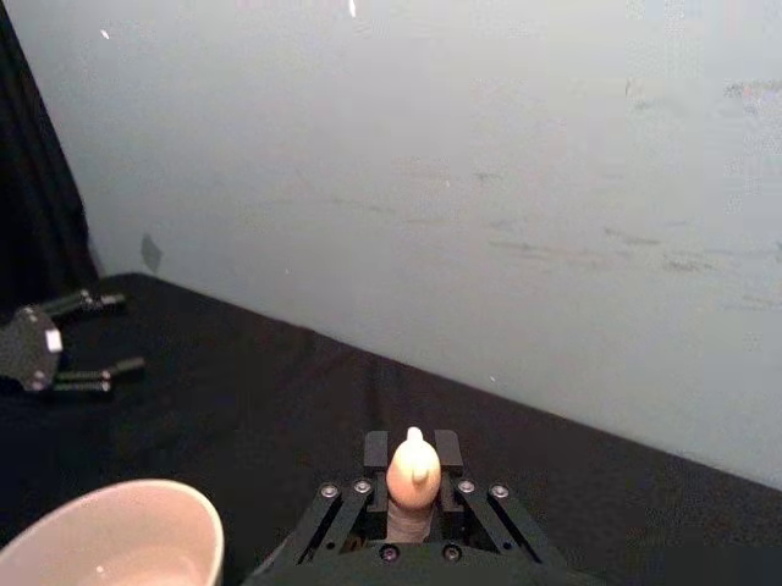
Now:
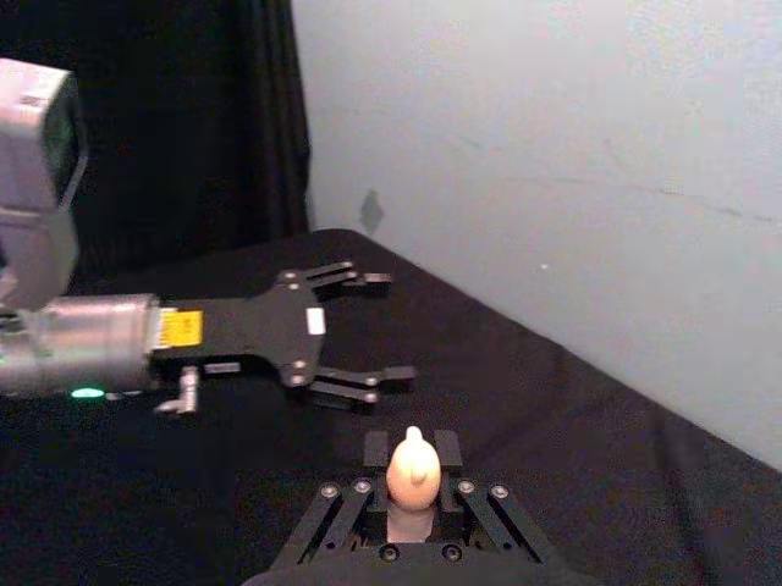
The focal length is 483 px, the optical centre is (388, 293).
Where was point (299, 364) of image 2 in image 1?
[39, 373]
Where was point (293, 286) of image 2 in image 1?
[33, 318]
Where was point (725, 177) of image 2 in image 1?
[365, 186]
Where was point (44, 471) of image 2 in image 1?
out of view
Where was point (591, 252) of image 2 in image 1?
[311, 252]
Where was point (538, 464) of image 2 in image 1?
[281, 417]
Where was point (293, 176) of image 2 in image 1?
[69, 231]
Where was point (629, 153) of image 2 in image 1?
[312, 176]
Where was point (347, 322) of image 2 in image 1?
[129, 352]
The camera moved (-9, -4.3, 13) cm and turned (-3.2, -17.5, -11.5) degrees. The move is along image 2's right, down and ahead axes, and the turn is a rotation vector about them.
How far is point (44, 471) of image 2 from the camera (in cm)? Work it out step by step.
Same point in image 1: out of view, so can't triangulate
Depth: about 36.0 cm
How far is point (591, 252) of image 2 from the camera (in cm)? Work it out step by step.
Same point in image 1: (311, 252)
Lens distortion: small
Corrected for the turn = (311, 252) rotated by (3.2, 17.5, 11.5) degrees = (471, 225)
Shift in x = 471 - 591 = -120 px
Pixels from centre = 471 - 388 = 83 px
Depth = (focal length * move right - pixels from centre * move ahead) / shift = (483 * (-9) - 83 * 13) / (-120) = (-4347 - 1079) / (-120) = -5426 / (-120) = 45.2 cm
